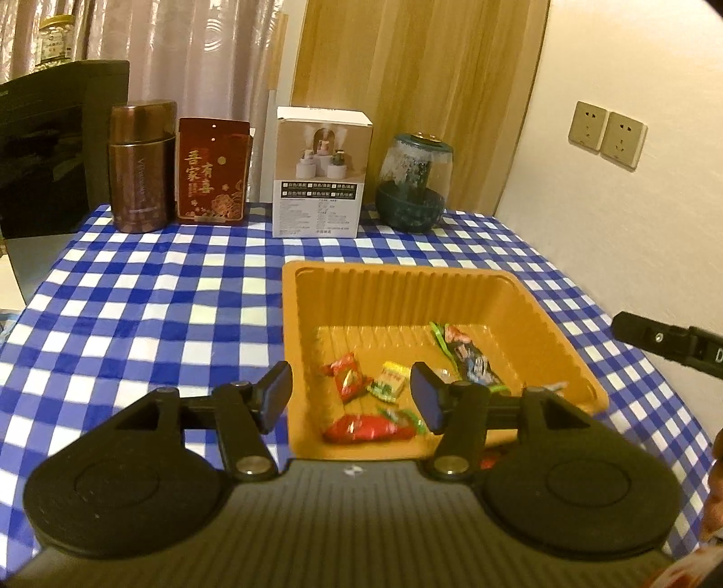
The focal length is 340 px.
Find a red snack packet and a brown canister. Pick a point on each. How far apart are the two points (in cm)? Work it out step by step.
Red snack packet: pixel (352, 382), depth ≈ 27.7 cm
Brown canister: pixel (141, 141), depth ≈ 37.4 cm
Difference across the image ≈ 41.0 cm
Depth difference = 37.4 - 27.7 = 9.7 cm
Distance = √(difference across the image² + depth difference²) = √(41.0² + 9.7²) = 42.1 cm
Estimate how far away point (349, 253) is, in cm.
48.7
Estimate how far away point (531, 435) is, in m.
0.065
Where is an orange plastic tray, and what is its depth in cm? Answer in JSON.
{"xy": [370, 311], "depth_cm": 35.6}
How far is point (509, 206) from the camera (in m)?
0.715
